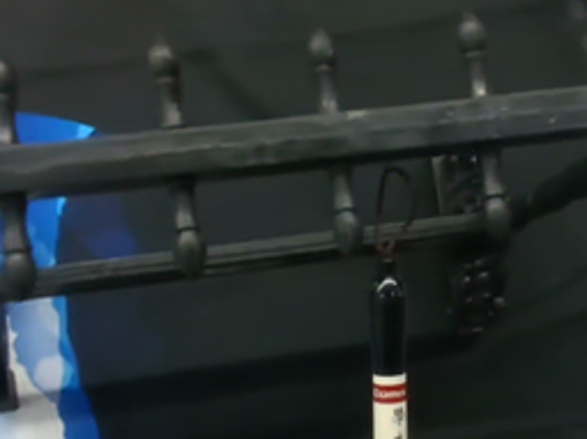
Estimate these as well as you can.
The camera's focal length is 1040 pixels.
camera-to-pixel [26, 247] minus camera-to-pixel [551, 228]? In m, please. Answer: around -0.355 m
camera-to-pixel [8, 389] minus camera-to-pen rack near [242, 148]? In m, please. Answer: around 0.312 m
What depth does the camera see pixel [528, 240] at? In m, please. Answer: around 0.582 m
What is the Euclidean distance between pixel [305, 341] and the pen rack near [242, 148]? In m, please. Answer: around 0.347 m
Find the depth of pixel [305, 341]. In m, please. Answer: around 0.567 m
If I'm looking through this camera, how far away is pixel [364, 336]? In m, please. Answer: around 0.568 m
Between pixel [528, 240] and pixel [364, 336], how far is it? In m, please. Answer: around 0.109 m
